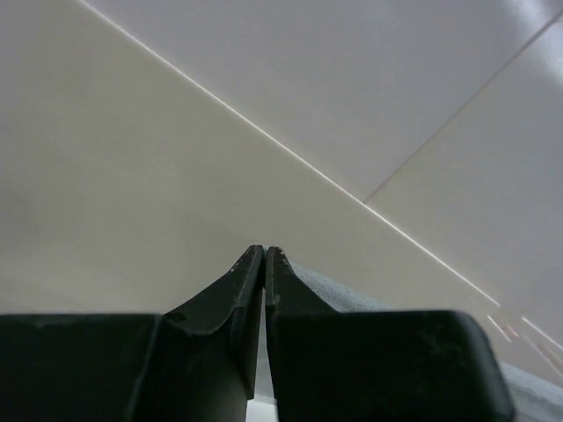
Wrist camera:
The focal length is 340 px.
What distance is the point at (86, 211) from the camera at? Reply in plain English.
=> Maybe 488 mm.
Report the depth value at the point at (512, 334). Reply in plain English.
=> Looks like 830 mm.
Of the two, the point at (429, 149) and the point at (469, 222), which one is farther back? Reply in plain English.
=> It would be the point at (469, 222).
